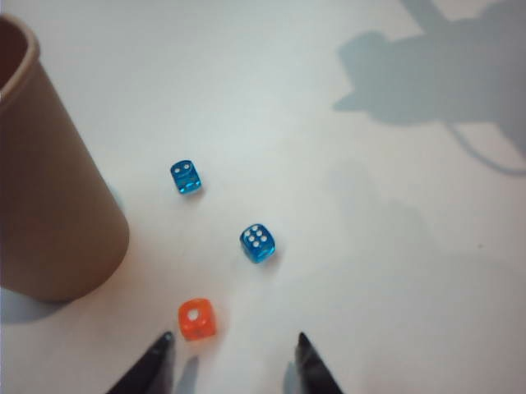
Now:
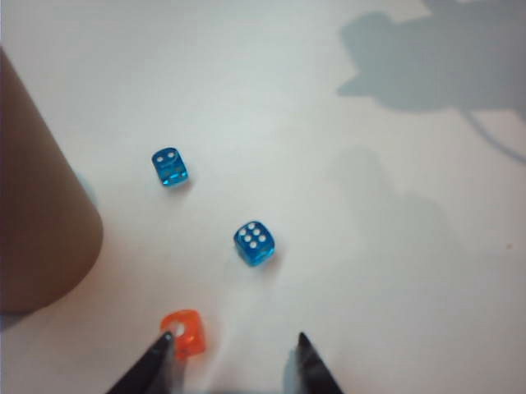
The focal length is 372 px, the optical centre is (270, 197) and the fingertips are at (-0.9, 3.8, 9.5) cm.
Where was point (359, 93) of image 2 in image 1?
[354, 109]
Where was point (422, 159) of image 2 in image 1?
[408, 169]
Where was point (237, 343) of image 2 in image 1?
[241, 330]
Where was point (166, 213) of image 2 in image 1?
[182, 217]
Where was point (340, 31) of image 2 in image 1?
[339, 51]
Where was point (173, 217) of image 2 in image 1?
[188, 220]
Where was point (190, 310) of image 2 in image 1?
[202, 299]
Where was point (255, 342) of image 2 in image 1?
[257, 328]
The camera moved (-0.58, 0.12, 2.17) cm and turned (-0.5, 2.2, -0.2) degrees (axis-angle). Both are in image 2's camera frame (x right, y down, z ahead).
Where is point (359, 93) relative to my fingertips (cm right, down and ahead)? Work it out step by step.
In image 1: (354, 109)
Lens distortion: small
Without the rotation = (354, 109) rotated by (0.5, -2.2, 0.2) degrees = (340, 107)
Parallax in x = 340 − 359 = -19 px
Pixels from centre = 340 − 270 = 70 px
Depth = (focal length × move right − pixels from centre × move ahead) ÷ parallax = (372 × (-0.58) − 70 × 2.17) ÷ (-19) = (-215.76 − 151.9) ÷ (-19) = -367.66 ÷ (-19) = 19.4 cm
Right of the camera = (x − centre x) × depth ÷ focal length = (359 − 270) × 19.4 ÷ 372 = 4.6 cm
Down from the camera = (y − centre y) × depth ÷ focal length = (93 − 197) × 19.4 ÷ 372 = -5.4 cm
Offset = (right, down, depth) − fingertips = (4.6, -5.4, 19.4) − (-0.9, 3.8, 9.5) = (5.5, -9.2, 9.9) cm
Between the fingers? no
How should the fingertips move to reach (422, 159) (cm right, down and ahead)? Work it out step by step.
In image 1: (408, 169)
Lens distortion: small
Without the rotation = (408, 169) rotated by (0.5, -2.2, 0.2) degrees = (392, 167)
Parallax in x = 392 − 422 = -30 px
Pixels from centre = 392 − 270 = 122 px
Depth = (focal length × move right − pixels from centre × move ahead) ÷ parallax = (372 × (-0.58) − 122 × 2.17) ÷ (-30) = (-215.76 − 264.74) ÷ (-30) = -480.5 ÷ (-30) = 16.0 cm
Right of the camera = (x − centre x) × depth ÷ focal length = (422 − 270) × 16.0 ÷ 372 = 6.5 cm
Down from the camera = (y − centre y) × depth ÷ focal length = (159 − 197) × 16.0 ÷ 372 = -1.6 cm
Offset = (right, down, depth) − fingertips = (6.5, -1.6, 16.0) − (-0.9, 3.8, 9.5) = (7.4, -5.4, 6.5) cm
Between the fingers? no
